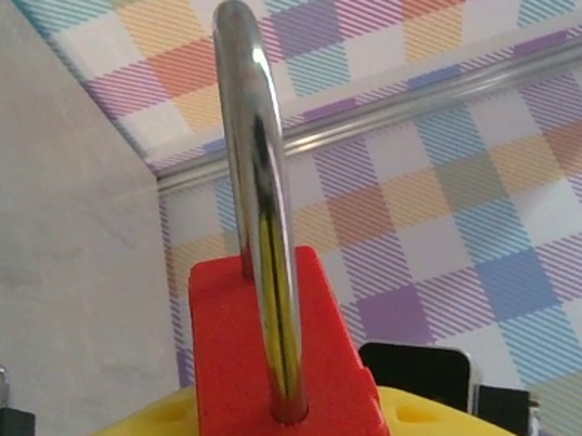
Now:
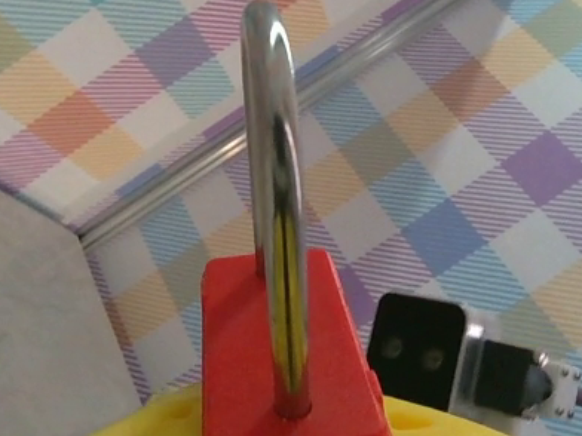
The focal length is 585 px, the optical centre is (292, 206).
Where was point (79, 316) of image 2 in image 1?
[143, 255]
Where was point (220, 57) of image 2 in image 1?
[347, 44]
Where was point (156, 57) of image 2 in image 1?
[288, 26]
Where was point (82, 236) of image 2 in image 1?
[160, 179]
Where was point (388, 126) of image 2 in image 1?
[489, 159]
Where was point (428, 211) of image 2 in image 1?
[508, 254]
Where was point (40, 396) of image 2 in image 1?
[97, 320]
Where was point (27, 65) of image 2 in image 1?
[168, 0]
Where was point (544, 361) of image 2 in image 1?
moved
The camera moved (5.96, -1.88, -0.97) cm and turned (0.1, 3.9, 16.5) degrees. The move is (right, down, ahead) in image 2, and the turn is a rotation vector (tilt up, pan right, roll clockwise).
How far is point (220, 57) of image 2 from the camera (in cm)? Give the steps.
Match in image 1: (347, 44)
Lens distortion: small
With the camera's turn undone = (347, 44) rotated by (-0.1, -3.9, -16.5) degrees = (260, 42)
Shift in x = 260 - 220 = 40 px
Pixels from centre = 260 - 292 = -32 px
Depth = (focal length * move right - pixels from centre * move ahead) / shift = (585 * 5.96 - (-32) * (-0.97)) / 40 = (3486.6 - 31.04) / 40 = 3455.56 / 40 = 86.4 cm
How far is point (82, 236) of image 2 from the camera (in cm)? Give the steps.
Match in image 1: (160, 179)
Lens distortion: small
With the camera's turn undone = (160, 179) rotated by (-0.1, -3.9, -16.5) degrees = (116, 225)
Shift in x = 116 - 82 = 34 px
Pixels from centre = 116 - 292 = -176 px
Depth = (focal length * move right - pixels from centre * move ahead) / shift = (585 * 5.96 - (-176) * (-0.97)) / 34 = (3486.6 - 170.72) / 34 = 3315.88 / 34 = 97.5 cm
